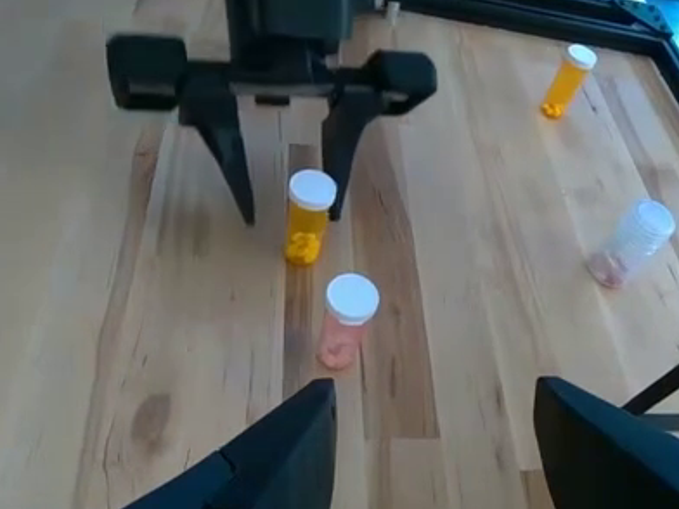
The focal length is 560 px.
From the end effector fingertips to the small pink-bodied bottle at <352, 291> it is 0.17m.
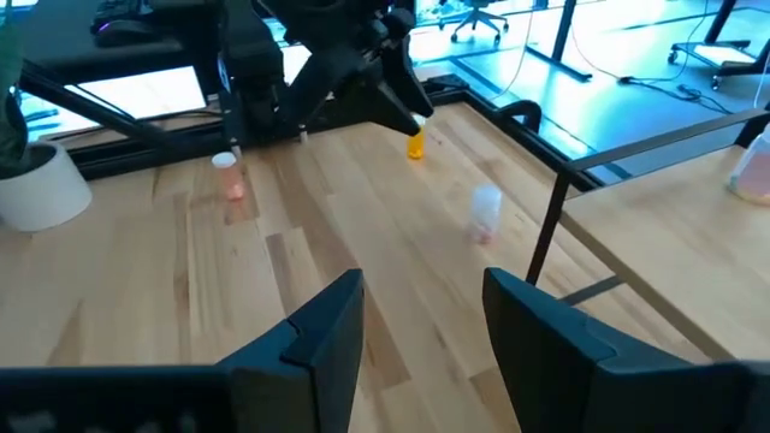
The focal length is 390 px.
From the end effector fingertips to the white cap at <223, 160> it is 0.45m.
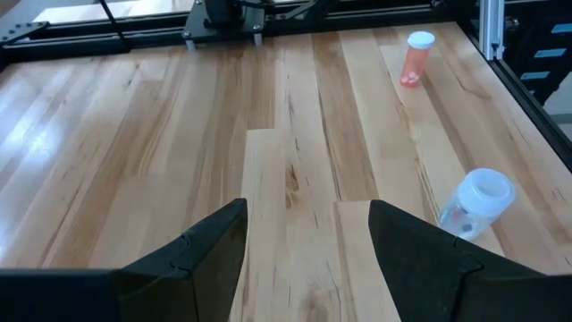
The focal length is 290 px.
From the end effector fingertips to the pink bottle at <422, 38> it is 0.31m.
